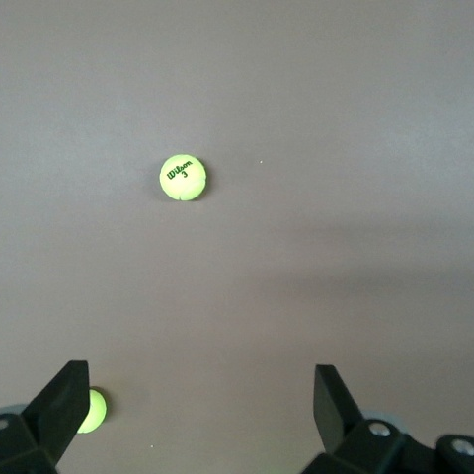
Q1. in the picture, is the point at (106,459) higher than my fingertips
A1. no

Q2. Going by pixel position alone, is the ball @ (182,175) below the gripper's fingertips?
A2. no

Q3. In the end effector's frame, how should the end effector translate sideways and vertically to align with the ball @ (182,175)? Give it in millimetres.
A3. 53 millimetres to the left and 122 millimetres up

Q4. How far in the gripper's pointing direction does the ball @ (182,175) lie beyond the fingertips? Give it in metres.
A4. 0.395 metres

